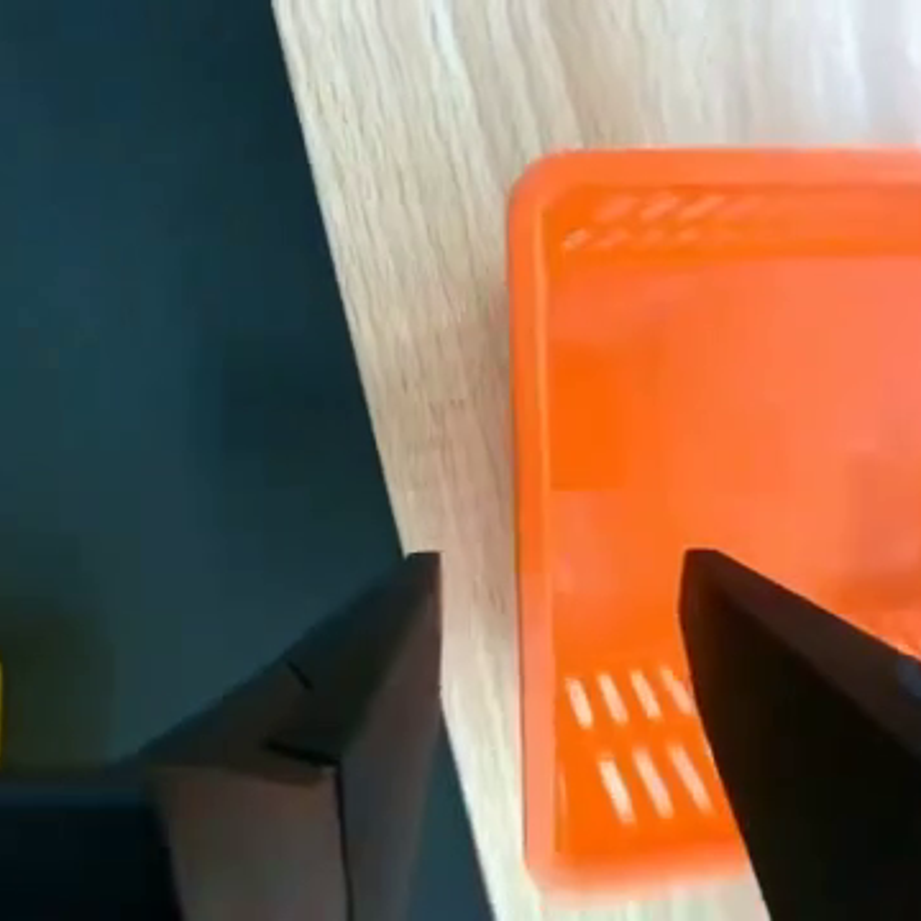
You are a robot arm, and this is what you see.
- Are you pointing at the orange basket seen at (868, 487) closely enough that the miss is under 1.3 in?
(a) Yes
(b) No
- (b) No
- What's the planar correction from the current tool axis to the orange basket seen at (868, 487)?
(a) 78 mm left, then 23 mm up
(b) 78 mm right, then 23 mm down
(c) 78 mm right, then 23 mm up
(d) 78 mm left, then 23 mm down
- (b) 78 mm right, then 23 mm down
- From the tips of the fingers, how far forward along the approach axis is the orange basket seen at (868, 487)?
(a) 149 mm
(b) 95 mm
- (b) 95 mm
